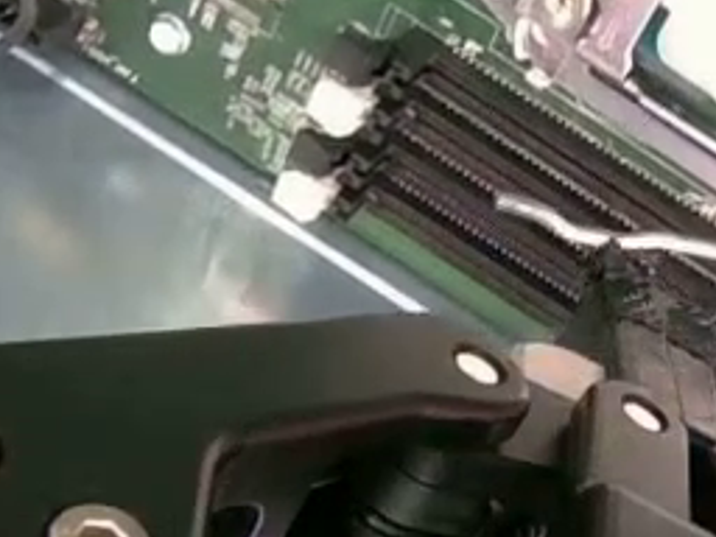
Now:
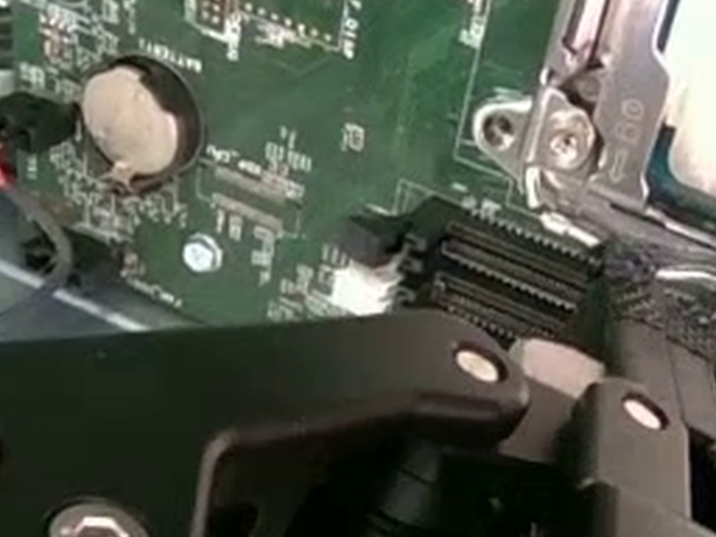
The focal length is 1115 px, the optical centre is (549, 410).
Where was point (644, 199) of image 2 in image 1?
[625, 72]
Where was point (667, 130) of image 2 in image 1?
[661, 11]
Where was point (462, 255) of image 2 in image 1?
[437, 90]
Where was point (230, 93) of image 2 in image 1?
out of view
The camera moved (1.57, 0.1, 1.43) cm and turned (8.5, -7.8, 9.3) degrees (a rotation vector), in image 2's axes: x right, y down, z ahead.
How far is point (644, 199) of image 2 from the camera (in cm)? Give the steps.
In image 1: (625, 72)
Lens distortion: small
With the camera's turn undone = (625, 72) rotated by (-8.5, 7.8, -9.3) degrees = (732, 222)
Disparity in x = 732 - 644 = 88 px
Pixels from centre = 732 - 549 = 183 px
Depth = (focal length * move right - pixels from centre * move ahead) / disparity = (1115 * 1.57 - 183 * 1.43) / 88 = (1750.55 - 261.69) / 88 = 1488.86 / 88 = 16.9 cm
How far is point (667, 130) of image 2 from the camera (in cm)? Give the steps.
In image 1: (661, 11)
Lens distortion: small
With the camera's turn undone = (661, 11) rotated by (-8.5, 7.8, -9.3) degrees = (757, 159)
Disparity in x = 757 - 667 = 90 px
Pixels from centre = 757 - 549 = 208 px
Depth = (focal length * move right - pixels from centre * move ahead) / disparity = (1115 * 1.57 - 208 * 1.43) / 90 = (1750.55 - 297.44) / 90 = 1453.11 / 90 = 16.1 cm
